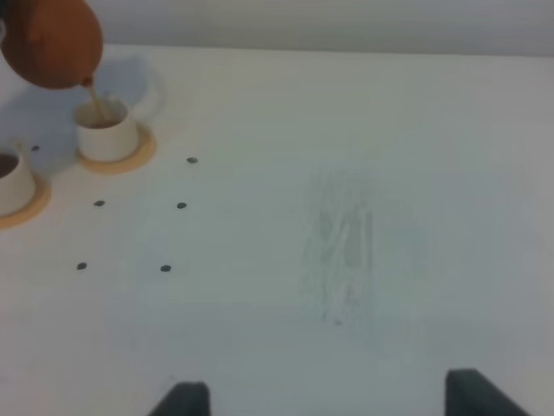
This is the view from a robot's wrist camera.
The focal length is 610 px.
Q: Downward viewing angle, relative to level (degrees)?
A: 43
